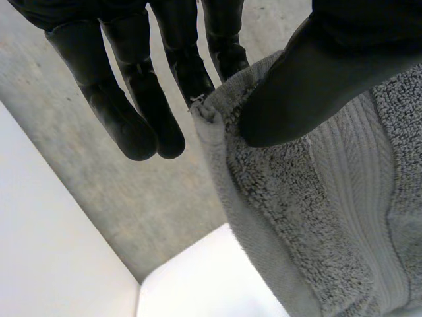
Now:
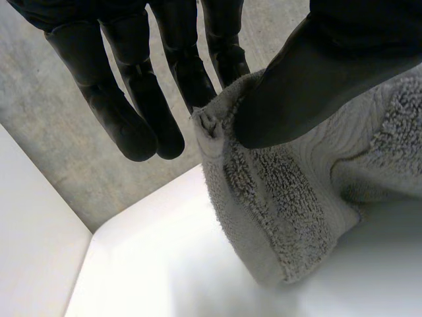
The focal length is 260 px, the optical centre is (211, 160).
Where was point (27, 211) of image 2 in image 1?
[92, 270]
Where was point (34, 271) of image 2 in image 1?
out of view
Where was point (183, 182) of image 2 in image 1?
[221, 237]
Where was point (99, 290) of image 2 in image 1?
out of view
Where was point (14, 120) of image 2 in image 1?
[78, 186]
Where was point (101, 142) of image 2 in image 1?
[147, 201]
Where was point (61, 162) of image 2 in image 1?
[114, 220]
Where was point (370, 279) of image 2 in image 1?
out of view
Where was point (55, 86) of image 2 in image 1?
[111, 156]
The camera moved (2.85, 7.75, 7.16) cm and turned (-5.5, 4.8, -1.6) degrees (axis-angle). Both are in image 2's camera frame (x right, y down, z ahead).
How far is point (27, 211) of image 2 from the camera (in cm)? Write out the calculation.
Same point in image 1: (92, 270)
Lens distortion: small
Without the rotation = (92, 270) rotated by (5.5, -4.8, 1.6) degrees = (67, 242)
Parallax in x = 67 - 27 = 40 px
Pixels from centre = 67 - 211 = -144 px
Depth = (focal length * move right - pixels from centre * move ahead) / parallax = (260 * 2.85 - (-144) * 7.16) / 40 = (741 - (-1031.04)) / 40 = 1772.04 / 40 = 44.3 cm
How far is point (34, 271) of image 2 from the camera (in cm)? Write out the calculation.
Same point in image 1: out of view, so can't triangulate
Depth: about 37.6 cm
